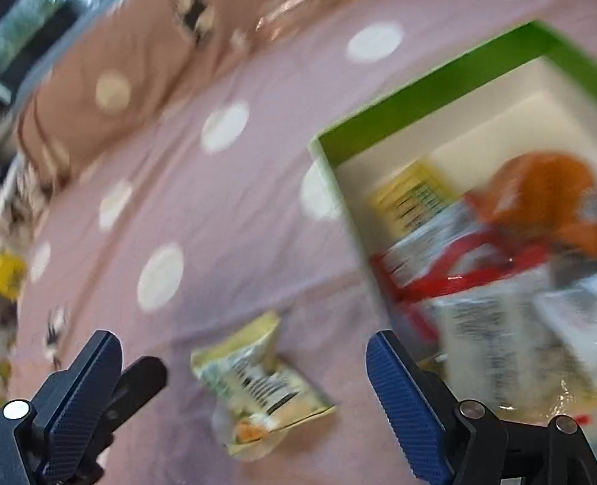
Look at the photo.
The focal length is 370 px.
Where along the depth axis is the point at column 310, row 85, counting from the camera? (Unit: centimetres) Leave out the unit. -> 37.7
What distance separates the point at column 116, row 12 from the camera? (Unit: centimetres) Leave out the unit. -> 46.1
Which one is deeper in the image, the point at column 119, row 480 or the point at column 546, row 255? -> point at column 119, row 480
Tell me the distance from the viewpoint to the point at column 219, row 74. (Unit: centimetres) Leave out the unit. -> 52.7
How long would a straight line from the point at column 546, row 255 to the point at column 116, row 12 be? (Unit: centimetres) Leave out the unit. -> 64.6
